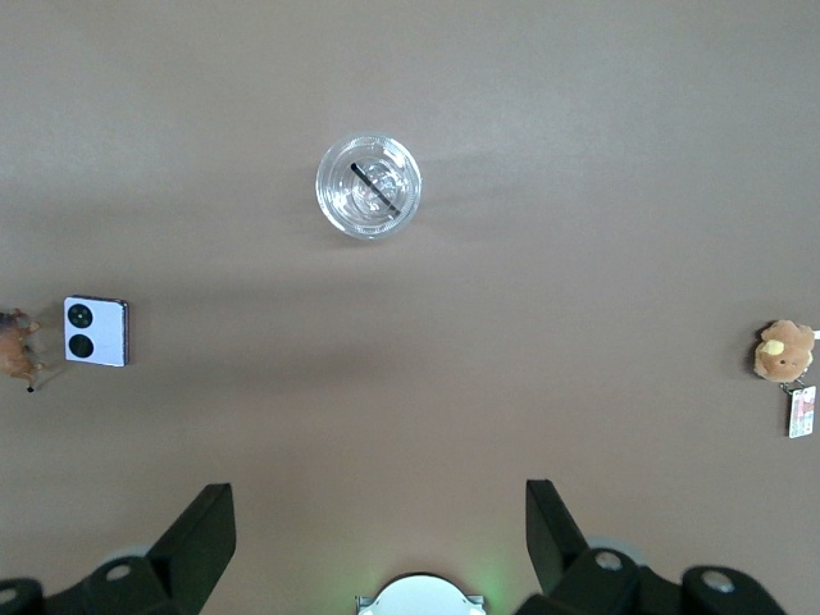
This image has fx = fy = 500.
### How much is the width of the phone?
3.3 inches

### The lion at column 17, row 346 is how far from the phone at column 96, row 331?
3.7 inches

